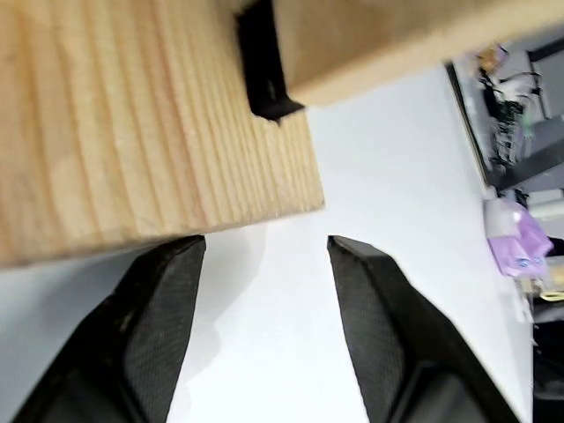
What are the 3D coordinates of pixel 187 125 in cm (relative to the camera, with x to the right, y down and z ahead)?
(-2.6, -3.0, 8.1)

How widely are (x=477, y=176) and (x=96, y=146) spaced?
1.961 ft

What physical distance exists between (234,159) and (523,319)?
2.372 ft

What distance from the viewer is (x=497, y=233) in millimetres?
429

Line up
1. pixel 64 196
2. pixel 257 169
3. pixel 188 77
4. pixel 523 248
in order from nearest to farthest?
pixel 64 196, pixel 188 77, pixel 257 169, pixel 523 248

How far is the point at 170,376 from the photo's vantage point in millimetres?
86

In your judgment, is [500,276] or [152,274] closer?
[152,274]

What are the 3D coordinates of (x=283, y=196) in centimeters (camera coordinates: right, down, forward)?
(0.4, -1.3, 11.7)

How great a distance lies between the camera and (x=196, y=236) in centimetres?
9.1

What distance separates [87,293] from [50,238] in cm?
2.3

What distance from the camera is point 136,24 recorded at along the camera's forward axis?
0.236ft

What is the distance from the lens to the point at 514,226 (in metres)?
0.424

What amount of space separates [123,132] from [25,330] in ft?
0.175

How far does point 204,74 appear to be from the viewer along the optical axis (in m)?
0.086

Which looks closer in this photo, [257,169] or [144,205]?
[144,205]

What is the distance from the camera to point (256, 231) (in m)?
0.116

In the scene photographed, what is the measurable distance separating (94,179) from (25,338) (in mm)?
42

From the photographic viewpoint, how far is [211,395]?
8.9cm

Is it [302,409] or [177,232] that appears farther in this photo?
[302,409]

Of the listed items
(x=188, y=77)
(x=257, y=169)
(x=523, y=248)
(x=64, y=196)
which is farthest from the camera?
(x=523, y=248)

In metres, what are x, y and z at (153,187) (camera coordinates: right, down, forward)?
(-0.032, -0.010, 0.072)

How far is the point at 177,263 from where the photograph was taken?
0.080 metres

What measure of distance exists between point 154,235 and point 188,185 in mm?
18
